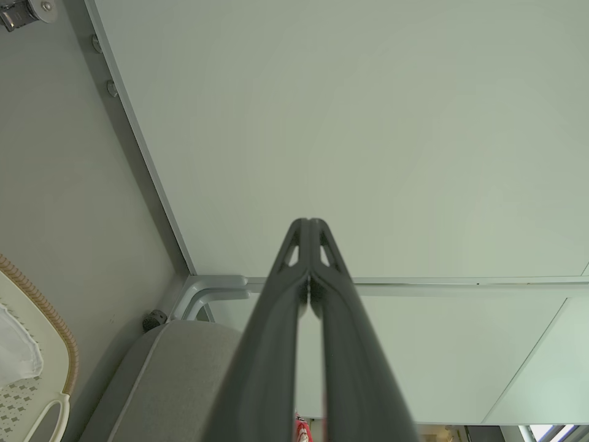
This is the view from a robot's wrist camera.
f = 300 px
distance pixel <202, 108> and the basket located at <45, 325>
Answer in centimeters. approx. 51.1 centimetres
Tell me: pixel <56, 275> or the basket located at <45, 325>, which is nearer the camera? the basket located at <45, 325>
Roughly how far is pixel <469, 246> from pixel <515, 61> in the actual scene? Answer in centimeters. approx. 46.1 centimetres
Where along the depth axis is pixel <515, 61>, counting from the camera? Answer in centimeters. approx. 56.4 centimetres
distance camera pixel <153, 245>
Answer in centimeters. approx. 92.2 centimetres
